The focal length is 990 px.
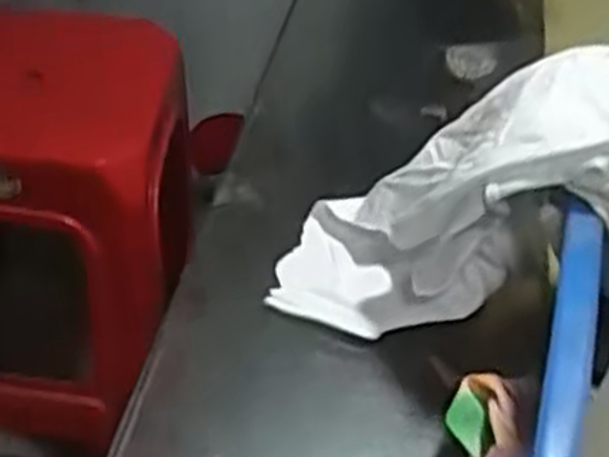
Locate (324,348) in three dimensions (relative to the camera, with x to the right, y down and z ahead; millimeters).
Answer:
(7, 50, 419)

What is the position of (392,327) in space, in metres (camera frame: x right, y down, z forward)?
(0.036, 0.042, 0.430)

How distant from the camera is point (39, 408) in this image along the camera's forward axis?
3.827 ft

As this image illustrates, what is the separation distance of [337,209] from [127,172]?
0.553 metres

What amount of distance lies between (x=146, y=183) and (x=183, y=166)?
10.18 inches

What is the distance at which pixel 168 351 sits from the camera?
1.375 feet

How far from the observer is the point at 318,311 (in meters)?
0.431

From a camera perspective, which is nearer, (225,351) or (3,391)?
(225,351)

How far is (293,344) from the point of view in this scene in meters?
0.421

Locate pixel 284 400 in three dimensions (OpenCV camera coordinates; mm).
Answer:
(-9, 68, 399)

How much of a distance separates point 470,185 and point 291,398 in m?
0.108

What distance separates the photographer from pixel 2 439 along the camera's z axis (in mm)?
1231

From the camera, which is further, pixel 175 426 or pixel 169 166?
pixel 169 166

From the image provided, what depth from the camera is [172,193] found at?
130.7 cm

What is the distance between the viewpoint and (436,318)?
44.2 cm

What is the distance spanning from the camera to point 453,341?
43.5cm

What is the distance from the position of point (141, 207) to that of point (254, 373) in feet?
2.106

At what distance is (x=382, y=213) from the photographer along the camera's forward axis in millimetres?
446

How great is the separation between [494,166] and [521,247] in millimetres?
88

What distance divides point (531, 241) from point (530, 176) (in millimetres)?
94

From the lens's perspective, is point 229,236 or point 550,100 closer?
point 550,100

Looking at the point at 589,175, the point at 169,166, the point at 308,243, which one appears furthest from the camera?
the point at 169,166

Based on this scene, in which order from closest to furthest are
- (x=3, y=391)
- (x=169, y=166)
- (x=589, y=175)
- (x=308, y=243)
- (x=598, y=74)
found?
(x=589, y=175)
(x=598, y=74)
(x=308, y=243)
(x=3, y=391)
(x=169, y=166)
